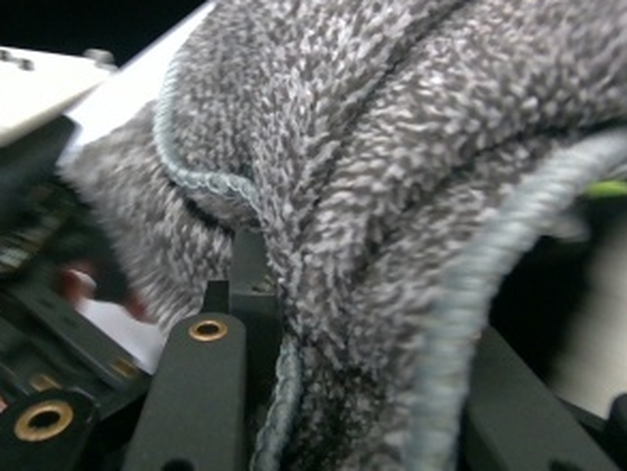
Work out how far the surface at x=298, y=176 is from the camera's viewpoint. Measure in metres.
In camera coordinates, the surface at x=298, y=176 has a depth of 0.073 m.
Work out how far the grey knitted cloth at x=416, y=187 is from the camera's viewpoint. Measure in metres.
In camera coordinates, the grey knitted cloth at x=416, y=187 has a depth of 0.067 m.
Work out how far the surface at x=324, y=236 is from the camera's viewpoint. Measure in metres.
In camera coordinates, the surface at x=324, y=236 has a depth of 0.070 m.
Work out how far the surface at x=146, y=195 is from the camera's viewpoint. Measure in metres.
In camera coordinates, the surface at x=146, y=195 has a depth of 0.100 m.
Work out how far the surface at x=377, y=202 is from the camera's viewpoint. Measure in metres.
In camera coordinates, the surface at x=377, y=202 has a depth of 0.067 m.
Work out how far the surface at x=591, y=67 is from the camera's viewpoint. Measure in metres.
In camera coordinates, the surface at x=591, y=67 has a depth of 0.066 m.
